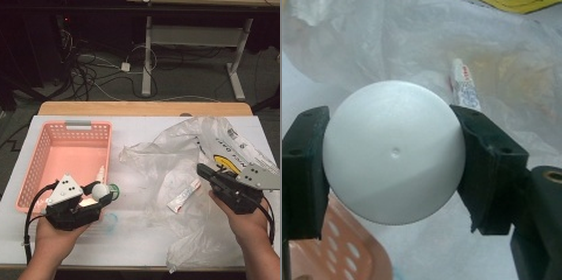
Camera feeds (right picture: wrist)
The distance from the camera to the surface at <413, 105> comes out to 7.9 cm.
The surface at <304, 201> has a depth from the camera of 6.5 cm.
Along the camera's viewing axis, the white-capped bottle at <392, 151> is 7.5 cm out.
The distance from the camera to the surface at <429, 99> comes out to 8.2 cm.
